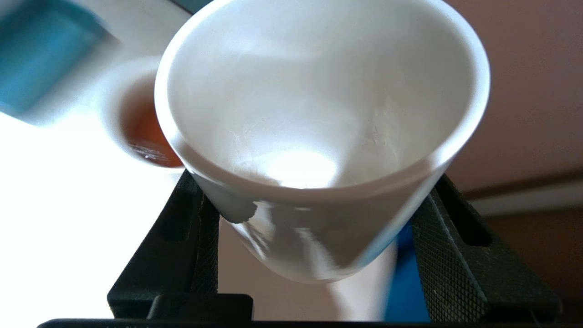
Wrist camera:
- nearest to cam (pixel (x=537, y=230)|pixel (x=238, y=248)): pixel (x=238, y=248)
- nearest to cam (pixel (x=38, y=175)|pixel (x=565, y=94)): pixel (x=38, y=175)
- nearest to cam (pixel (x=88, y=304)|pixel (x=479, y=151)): pixel (x=88, y=304)
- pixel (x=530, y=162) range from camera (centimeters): 43.9
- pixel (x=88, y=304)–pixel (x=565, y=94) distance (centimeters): 52.8
